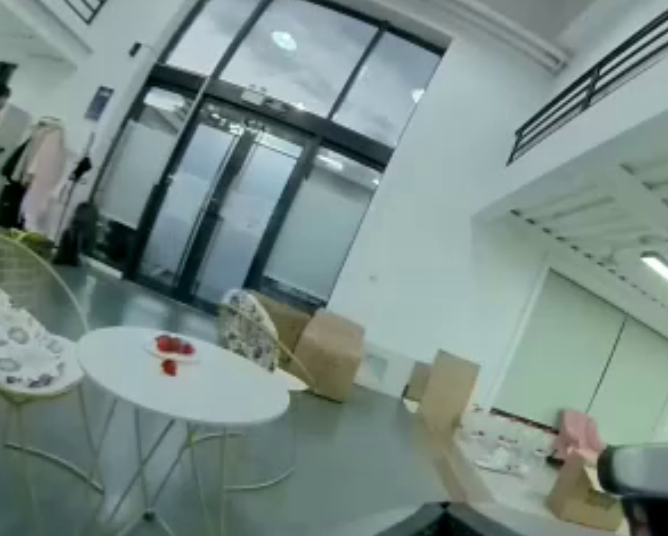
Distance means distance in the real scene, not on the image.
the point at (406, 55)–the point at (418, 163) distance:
1.67 m
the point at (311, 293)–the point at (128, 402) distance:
3.75 m
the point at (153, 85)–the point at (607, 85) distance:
5.27 m
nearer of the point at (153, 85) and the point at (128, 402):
the point at (128, 402)
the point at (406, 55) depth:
4.43 m
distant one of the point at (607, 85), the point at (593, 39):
the point at (593, 39)
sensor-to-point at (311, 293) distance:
4.30 m
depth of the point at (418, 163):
4.09 m
